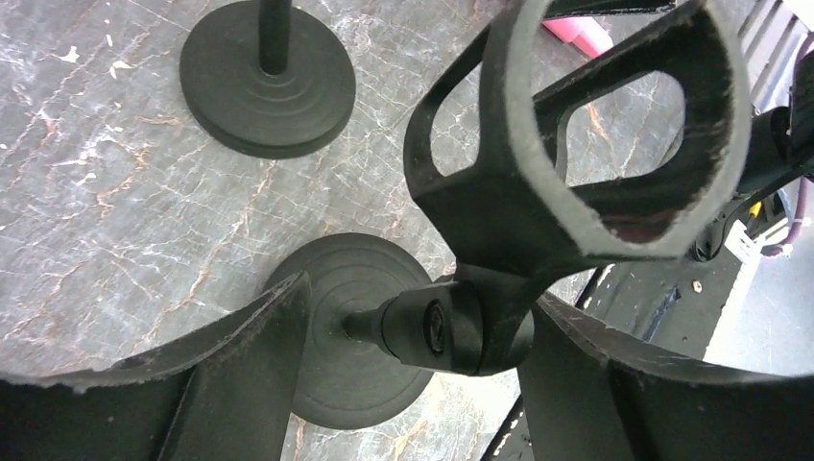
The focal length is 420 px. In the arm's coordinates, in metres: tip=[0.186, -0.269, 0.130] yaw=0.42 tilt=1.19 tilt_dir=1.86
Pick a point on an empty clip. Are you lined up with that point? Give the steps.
Empty clip: at (538, 192)
Going straight down, the gripper lands at: (357, 310)
Error right in the image ≈ -0.015 m (as if seen from straight overhead; perspective puts the point's pixel right of the landing spot)
Error up in the image ≈ -0.006 m (as if seen from straight overhead; perspective puts the point's pixel above the landing spot)
Image right, in the arm's axes = (cos(yaw), sin(yaw)) = (cos(0.42), sin(0.42)) = (0.913, 0.408)
Image up, in the arm's axes = (-sin(yaw), cos(yaw)) = (-0.408, 0.913)
Move = error right × image right + error up × image up = -0.015 × (0.913, 0.408) + (-0.006) × (-0.408, 0.913) = (-0.011, -0.012) m
New position = tip + move = (0.186, -0.269) + (-0.011, -0.012) = (0.175, -0.281) m
Length of the move = √((-0.011)² + (-0.012)²) = 0.016 m
Lined up (within 0.02 m)? 0.016 < 0.02, so yes
